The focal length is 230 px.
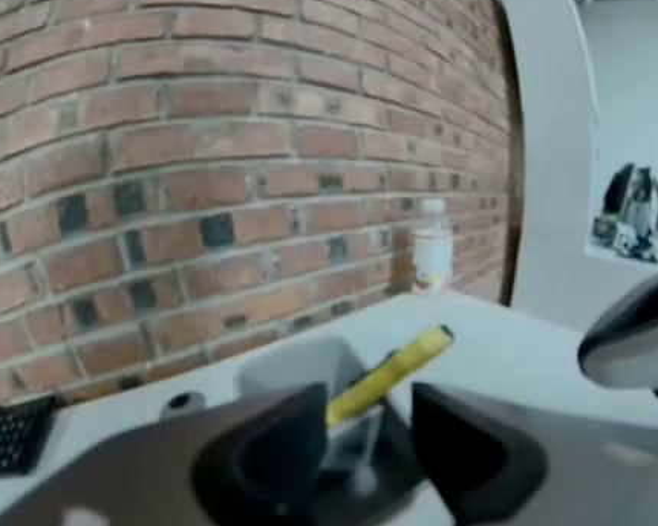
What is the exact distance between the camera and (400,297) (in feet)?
1.36

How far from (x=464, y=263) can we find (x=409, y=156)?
36.0 centimetres

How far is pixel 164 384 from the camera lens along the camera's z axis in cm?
24.8

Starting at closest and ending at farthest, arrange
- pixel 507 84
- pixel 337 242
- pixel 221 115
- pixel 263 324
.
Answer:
pixel 221 115 < pixel 263 324 < pixel 337 242 < pixel 507 84

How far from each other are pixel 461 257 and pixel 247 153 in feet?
1.87

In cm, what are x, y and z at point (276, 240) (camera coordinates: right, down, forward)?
(-7.4, -3.1, 32.4)

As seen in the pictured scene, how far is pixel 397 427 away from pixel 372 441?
0.088 feet

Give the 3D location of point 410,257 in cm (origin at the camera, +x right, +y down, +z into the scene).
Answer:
(17.2, -1.2, 46.5)

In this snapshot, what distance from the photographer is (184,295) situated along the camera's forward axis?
27.7 centimetres

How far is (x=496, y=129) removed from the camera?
57.5 cm

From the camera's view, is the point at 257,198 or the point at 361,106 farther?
the point at 361,106

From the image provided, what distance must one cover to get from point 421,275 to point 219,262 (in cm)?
32.0

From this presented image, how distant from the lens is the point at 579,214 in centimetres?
47.1

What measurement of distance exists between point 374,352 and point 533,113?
916mm

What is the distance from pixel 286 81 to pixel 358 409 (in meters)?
0.39

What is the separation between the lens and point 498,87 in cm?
55.1

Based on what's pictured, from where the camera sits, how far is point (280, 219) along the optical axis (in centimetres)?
32.3

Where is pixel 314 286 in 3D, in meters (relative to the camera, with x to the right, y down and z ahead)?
(-0.023, 0.037, 0.366)

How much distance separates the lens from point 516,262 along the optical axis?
0.84 m

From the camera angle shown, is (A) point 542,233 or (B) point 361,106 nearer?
(B) point 361,106

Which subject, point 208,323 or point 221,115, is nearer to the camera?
point 221,115

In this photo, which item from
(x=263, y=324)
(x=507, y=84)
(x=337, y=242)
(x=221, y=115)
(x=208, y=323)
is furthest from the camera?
(x=507, y=84)

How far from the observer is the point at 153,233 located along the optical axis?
248mm
